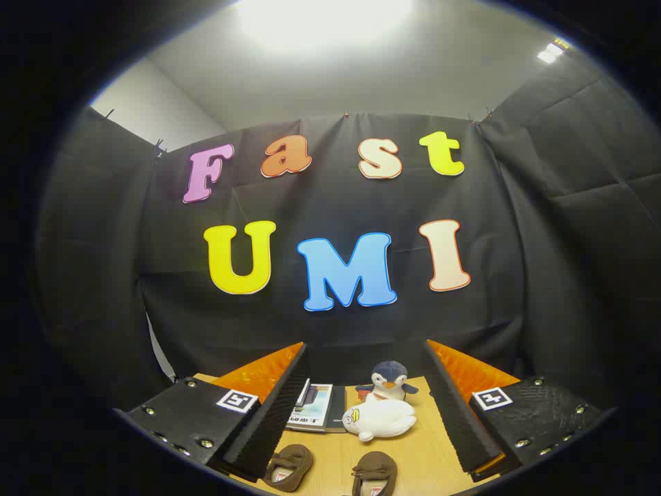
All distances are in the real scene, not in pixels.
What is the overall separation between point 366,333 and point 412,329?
17.8 centimetres

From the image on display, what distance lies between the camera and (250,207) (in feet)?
2.935

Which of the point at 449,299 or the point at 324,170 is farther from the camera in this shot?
the point at 324,170

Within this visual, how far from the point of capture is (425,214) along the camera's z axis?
82.2cm

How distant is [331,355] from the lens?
795mm

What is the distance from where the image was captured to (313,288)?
2.717 feet

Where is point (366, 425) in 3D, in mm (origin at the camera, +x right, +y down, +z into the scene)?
(59, 477, 367)

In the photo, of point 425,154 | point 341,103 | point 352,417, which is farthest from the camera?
point 341,103

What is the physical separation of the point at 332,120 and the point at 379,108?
53.65 inches

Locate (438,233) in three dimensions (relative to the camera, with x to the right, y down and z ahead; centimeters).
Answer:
(41.0, -6.9, 79.7)

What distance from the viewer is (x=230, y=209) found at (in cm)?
89.9

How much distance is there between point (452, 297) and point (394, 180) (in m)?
0.590

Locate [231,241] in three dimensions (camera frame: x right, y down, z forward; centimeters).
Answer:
(-41.3, -3.4, 87.9)

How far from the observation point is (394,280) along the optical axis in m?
0.803

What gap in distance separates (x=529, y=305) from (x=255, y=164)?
1.366m

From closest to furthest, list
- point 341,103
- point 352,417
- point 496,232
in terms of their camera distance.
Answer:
point 352,417, point 496,232, point 341,103

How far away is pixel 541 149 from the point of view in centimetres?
48.8

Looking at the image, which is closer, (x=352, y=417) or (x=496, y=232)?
(x=352, y=417)

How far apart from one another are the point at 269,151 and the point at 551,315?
141.4 centimetres

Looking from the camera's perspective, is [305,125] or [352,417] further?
[305,125]

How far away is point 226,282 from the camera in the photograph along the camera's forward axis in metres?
0.855

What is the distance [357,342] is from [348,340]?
0.037 metres

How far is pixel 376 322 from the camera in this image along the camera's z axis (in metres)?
0.791
